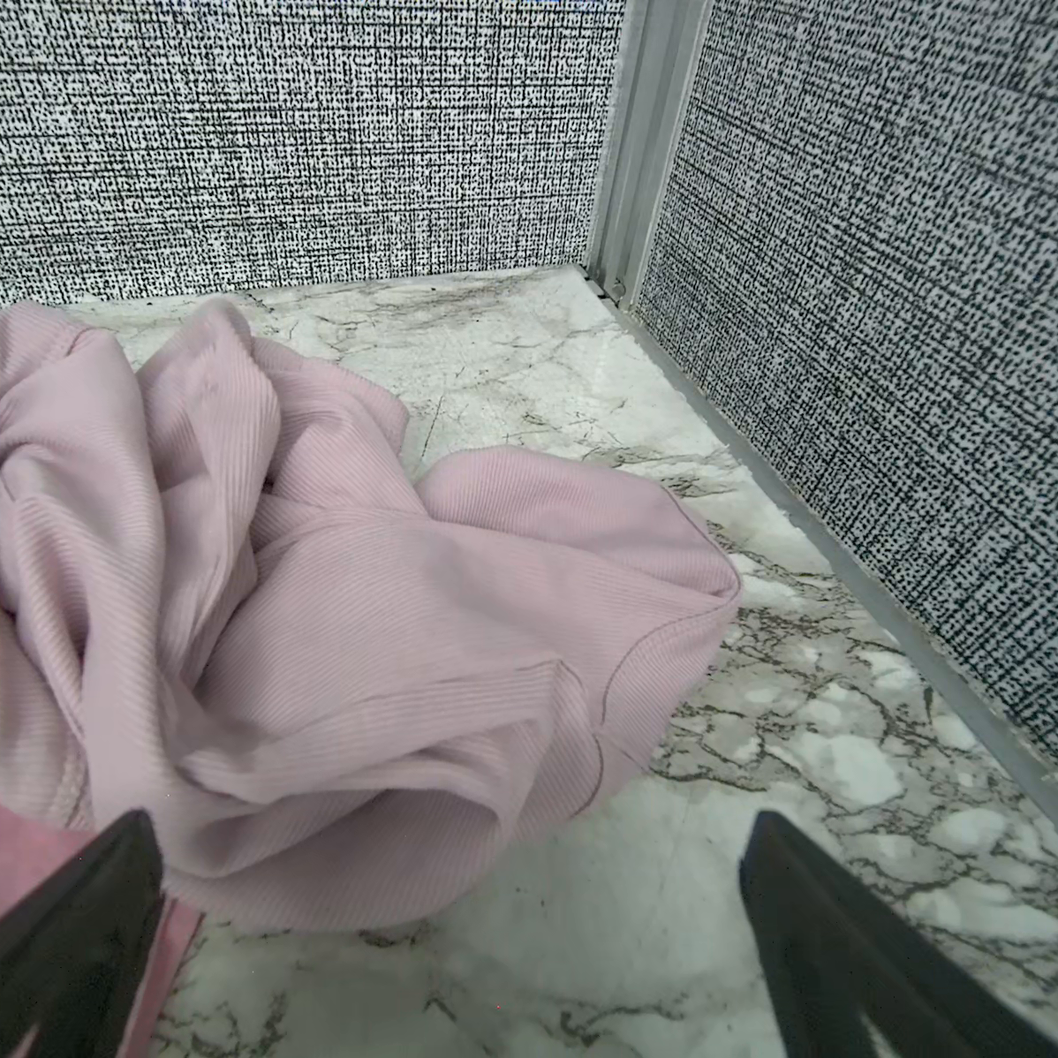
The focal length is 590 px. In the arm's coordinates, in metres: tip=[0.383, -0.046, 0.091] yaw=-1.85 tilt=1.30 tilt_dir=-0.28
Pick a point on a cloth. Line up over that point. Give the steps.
Cloth: at (366, 671)
Where the gripper would land: (444, 979)
Error right in the picture: about -0.019 m
Error up in the picture: about 0.044 m
Picture right, in the arm's axes = (cos(yaw), sin(yaw)) = (cos(-1.85), sin(-1.85)) = (-0.276, -0.961)
Picture up, in the arm's axes = (-sin(yaw), cos(yaw)) = (0.961, -0.276)
Move = error right * picture right + error up * picture up = -0.019 * (-0.276, -0.961) + 0.044 * (0.961, -0.276) = (0.048, 0.006) m
Goal = tip + move = (0.383, -0.046) + (0.048, 0.006) = (0.431, -0.040) m
Distance to move = sqrt(0.048^2 + 0.006^2) = 0.048 m
Lined up before the move (within 0.02 m)? 0.048 >= 0.02, so no
